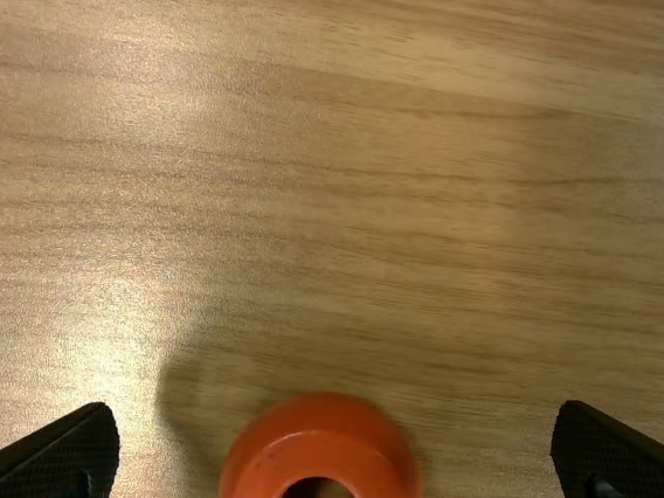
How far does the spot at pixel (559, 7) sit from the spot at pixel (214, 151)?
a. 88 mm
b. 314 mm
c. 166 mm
a
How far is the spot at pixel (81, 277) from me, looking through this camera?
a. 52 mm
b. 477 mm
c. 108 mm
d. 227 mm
c
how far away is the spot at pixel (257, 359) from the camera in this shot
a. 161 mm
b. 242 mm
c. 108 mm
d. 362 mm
c
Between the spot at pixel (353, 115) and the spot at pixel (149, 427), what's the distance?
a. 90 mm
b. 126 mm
a
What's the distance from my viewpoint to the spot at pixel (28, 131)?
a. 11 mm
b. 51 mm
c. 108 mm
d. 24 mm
c
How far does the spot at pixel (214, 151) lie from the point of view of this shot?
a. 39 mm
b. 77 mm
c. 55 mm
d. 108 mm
d
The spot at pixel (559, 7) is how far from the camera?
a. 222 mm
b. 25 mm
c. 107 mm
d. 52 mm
c
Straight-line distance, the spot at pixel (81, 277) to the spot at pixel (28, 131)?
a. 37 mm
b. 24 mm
a
